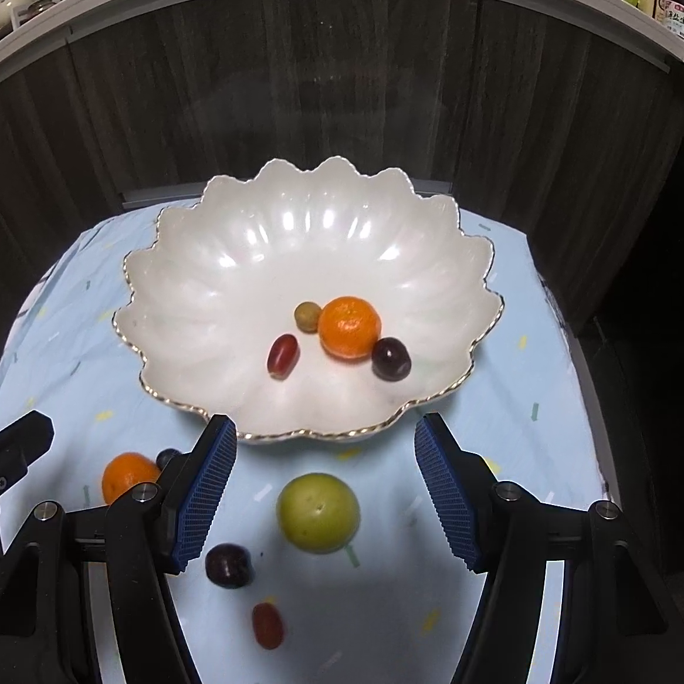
(1) I'd like to know the width of the dark cherry at column 389, row 354. Use millimetres. Number only.
Solution: 27
(2) Seen from the camera, which is farther off, the dark cherry at column 389, row 354 or the white scalloped bowl at column 226, row 272?
Solution: white scalloped bowl
